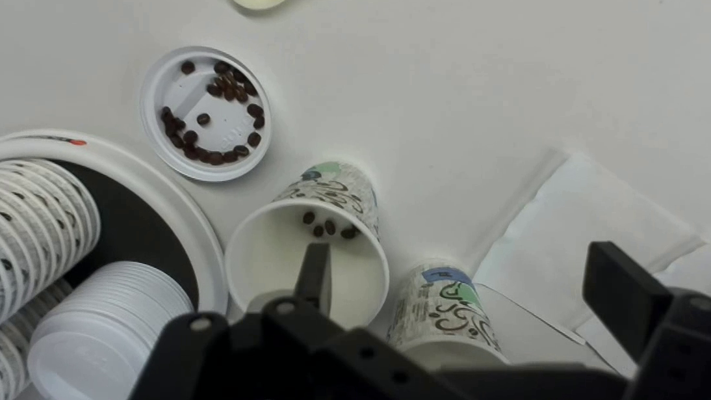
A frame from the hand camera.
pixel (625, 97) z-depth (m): 0.307
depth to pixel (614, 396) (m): 0.085
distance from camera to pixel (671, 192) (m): 0.328
